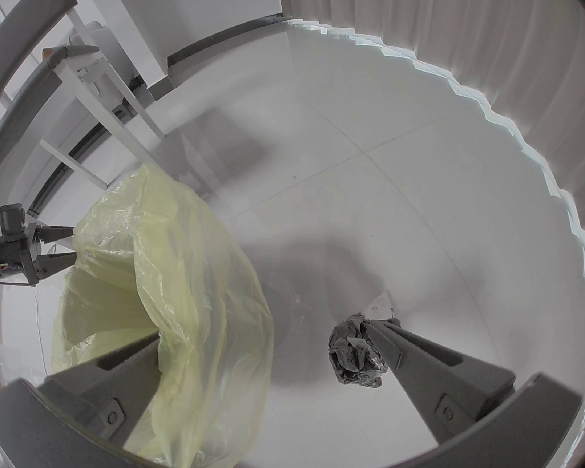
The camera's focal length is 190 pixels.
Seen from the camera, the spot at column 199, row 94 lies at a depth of 697 mm.
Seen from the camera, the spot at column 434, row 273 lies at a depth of 320 mm.
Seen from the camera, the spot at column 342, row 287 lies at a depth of 335 mm.
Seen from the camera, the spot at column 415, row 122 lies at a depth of 467 mm.
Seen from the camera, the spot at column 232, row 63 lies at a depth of 810 mm.
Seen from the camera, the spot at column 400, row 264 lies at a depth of 336 mm.
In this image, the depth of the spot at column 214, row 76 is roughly 762 mm.
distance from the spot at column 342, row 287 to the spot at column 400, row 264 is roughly 123 mm
